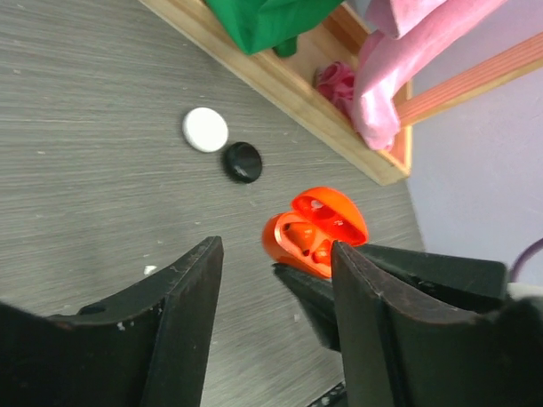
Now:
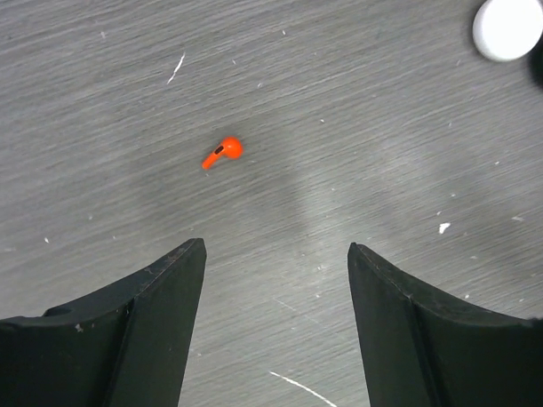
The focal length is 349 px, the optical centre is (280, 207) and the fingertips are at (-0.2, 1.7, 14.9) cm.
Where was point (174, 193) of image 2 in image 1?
out of view
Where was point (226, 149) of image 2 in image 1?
out of view
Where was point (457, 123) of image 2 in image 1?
[167, 186]
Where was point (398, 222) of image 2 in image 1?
[104, 259]
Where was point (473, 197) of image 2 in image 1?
[176, 247]
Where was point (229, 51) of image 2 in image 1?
out of view
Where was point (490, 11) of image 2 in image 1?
[192, 116]
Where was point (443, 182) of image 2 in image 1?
[151, 230]
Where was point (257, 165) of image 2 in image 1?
out of view
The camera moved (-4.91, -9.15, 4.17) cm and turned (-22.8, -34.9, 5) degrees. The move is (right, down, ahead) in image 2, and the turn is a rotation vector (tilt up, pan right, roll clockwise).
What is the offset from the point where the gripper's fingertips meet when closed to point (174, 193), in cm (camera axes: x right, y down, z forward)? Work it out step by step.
In image 1: out of view, so can't triangulate
Depth by eye ≈ 26.1 cm
Right of the camera = (x - centre x) · depth / focal length = (174 - 280) · 26.1 / 349 = -7.9 cm
Down from the camera = (y - centre y) · depth / focal length = (193 - 207) · 26.1 / 349 = -1.0 cm
Offset = (right, down, depth) - fingertips = (-7.9, -1.0, 26.1) - (-0.2, 1.7, 14.9) = (-7.7, -2.7, 11.2) cm
Would closing now pinch that exact spot? no
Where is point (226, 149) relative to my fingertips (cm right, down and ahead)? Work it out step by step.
In image 1: out of view, so can't triangulate
Depth by eye ≈ 24.9 cm
Right of the camera = (x - centre x) · depth / focal length = (226 - 280) · 24.9 / 349 = -3.9 cm
Down from the camera = (y - centre y) · depth / focal length = (149 - 207) · 24.9 / 349 = -4.1 cm
Offset = (right, down, depth) - fingertips = (-3.9, -4.1, 24.9) - (-0.2, 1.7, 14.9) = (-3.7, -5.8, 10.0) cm
Would closing now pinch that exact spot? no
